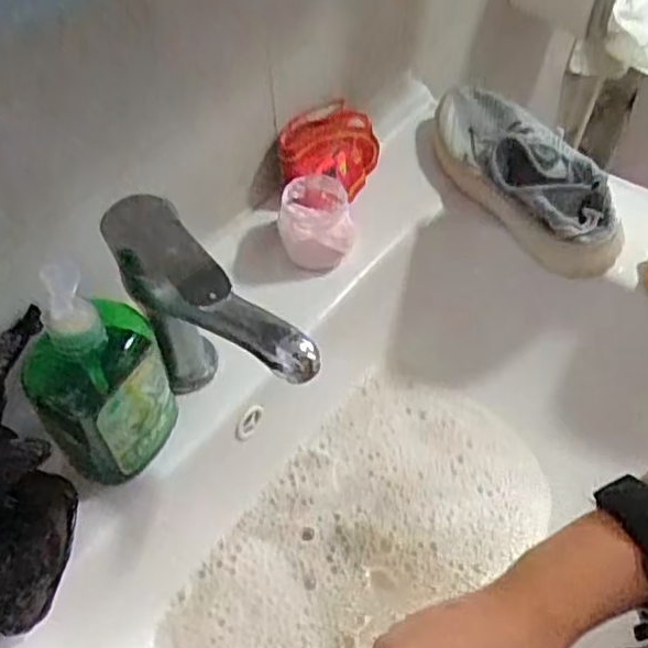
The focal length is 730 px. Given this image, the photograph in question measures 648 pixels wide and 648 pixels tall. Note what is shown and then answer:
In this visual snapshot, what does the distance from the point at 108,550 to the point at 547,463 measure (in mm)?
375

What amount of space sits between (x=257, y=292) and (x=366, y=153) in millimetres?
179

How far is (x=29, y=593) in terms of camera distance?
1.437ft

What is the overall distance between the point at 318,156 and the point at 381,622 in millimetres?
386

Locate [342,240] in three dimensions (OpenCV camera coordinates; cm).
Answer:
(1.6, -7.0, 61.1)

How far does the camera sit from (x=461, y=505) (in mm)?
607

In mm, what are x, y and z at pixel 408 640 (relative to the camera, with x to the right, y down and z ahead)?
(39, 148, 338)

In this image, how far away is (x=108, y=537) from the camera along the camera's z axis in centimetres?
48.2

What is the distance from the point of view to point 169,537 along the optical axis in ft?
1.910

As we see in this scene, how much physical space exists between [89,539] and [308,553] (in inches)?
7.25

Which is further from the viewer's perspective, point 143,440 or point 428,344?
point 428,344

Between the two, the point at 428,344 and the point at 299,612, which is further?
the point at 428,344

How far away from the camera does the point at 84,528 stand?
1.553ft

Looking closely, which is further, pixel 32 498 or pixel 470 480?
pixel 470 480

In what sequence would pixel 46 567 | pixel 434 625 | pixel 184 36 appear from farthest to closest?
pixel 184 36 > pixel 46 567 > pixel 434 625

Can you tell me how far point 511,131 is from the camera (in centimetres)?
65.6

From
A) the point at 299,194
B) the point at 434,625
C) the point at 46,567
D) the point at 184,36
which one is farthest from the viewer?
the point at 299,194

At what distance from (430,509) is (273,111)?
356mm

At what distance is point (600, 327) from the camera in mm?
623

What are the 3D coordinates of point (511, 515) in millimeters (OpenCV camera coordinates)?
(156, 159, 603)

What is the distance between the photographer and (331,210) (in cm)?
63.1

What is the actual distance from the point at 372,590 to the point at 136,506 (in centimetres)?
19.7

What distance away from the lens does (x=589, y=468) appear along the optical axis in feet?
2.064
